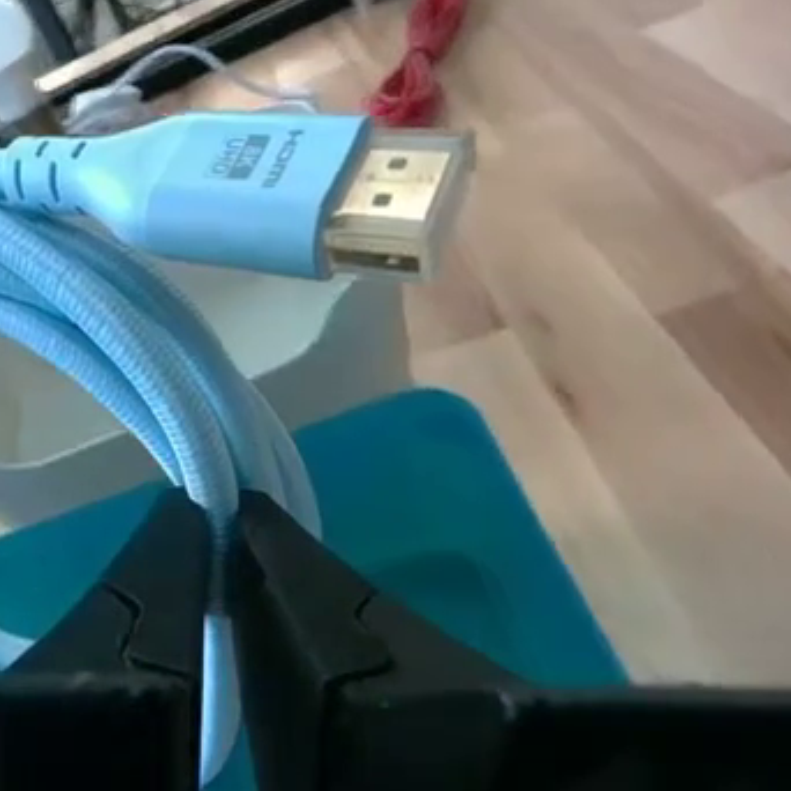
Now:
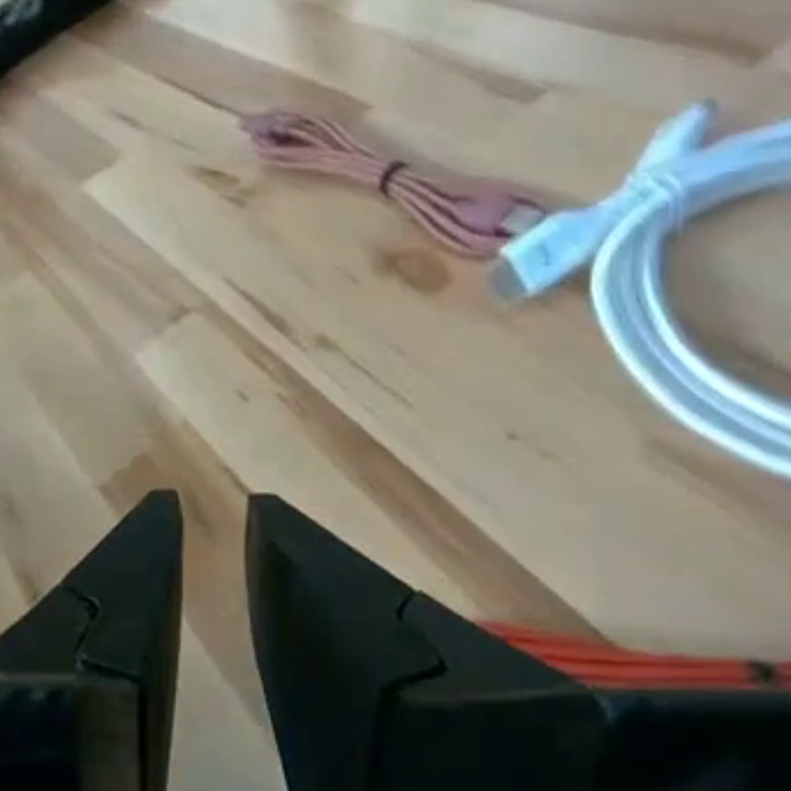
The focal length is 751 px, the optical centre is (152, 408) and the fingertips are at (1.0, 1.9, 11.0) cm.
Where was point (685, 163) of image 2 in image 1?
out of view
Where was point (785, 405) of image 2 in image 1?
out of view
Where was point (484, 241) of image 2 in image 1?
out of view
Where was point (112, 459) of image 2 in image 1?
[675, 292]
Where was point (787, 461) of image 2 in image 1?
out of view
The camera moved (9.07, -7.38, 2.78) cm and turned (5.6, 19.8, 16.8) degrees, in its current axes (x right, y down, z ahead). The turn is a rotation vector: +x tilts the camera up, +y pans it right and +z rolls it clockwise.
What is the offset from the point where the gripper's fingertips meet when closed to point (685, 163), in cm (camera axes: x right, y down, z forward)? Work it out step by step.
Same point in image 1: out of view, so can't triangulate
Estimated depth ≈ 25.3 cm
Right of the camera ≈ 18.2 cm
Down from the camera ≈ -8.4 cm
Offset = (right, down, depth) − fingertips = (18.2, -8.4, 25.3) − (1.0, 1.9, 11.0) = (17.2, -10.3, 14.3) cm
Between the fingers? no
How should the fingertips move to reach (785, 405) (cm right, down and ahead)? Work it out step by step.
Same point in image 1: out of view, so can't triangulate
Estimated depth ≈ 20.3 cm
Right of the camera ≈ 17.4 cm
Down from the camera ≈ -0.1 cm
Offset = (right, down, depth) − fingertips = (17.4, -0.1, 20.3) − (1.0, 1.9, 11.0) = (16.4, -2.0, 9.3) cm
Between the fingers? no
